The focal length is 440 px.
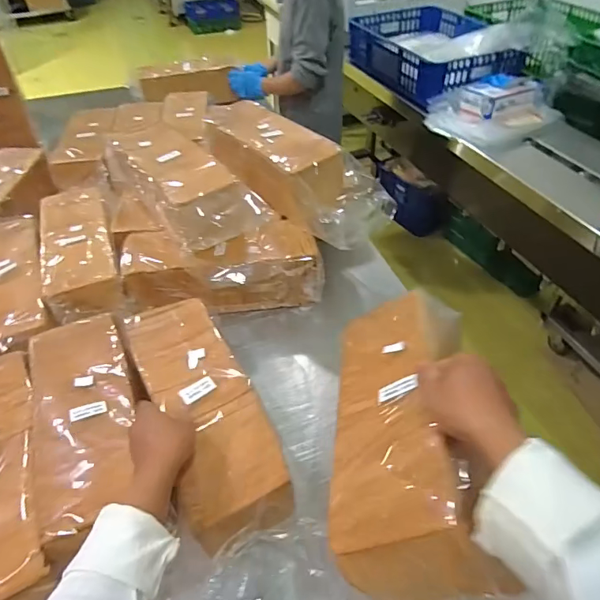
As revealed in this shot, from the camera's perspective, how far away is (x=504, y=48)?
1.464m

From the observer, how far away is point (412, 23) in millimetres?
1857

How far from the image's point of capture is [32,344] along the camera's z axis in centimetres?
68.7

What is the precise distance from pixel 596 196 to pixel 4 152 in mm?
1580

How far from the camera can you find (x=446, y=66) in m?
1.436

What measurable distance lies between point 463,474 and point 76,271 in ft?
2.387

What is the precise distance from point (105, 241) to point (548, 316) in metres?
1.705

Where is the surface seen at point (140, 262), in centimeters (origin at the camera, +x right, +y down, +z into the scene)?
(-29.1, -6.8, 80.1)

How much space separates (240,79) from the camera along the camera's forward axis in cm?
155.9

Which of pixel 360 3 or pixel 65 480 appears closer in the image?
pixel 65 480

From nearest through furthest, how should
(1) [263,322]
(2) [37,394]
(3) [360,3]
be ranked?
(2) [37,394], (1) [263,322], (3) [360,3]

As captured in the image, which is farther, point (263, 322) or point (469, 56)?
point (469, 56)

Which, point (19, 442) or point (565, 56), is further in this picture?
point (565, 56)

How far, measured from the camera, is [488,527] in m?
0.309

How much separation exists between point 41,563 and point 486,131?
1407 mm

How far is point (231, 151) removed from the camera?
94.6cm

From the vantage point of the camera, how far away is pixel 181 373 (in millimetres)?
635

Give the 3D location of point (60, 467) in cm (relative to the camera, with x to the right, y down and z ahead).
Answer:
(-29.6, 20.7, 54.3)

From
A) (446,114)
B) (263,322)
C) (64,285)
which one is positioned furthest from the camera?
(446,114)

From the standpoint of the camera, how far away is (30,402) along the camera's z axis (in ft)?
2.022

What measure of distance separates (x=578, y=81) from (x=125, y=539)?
1740mm

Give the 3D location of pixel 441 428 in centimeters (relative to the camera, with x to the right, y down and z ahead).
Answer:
(12.4, 11.3, 38.6)

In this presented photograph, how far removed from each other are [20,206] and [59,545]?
2.750 feet
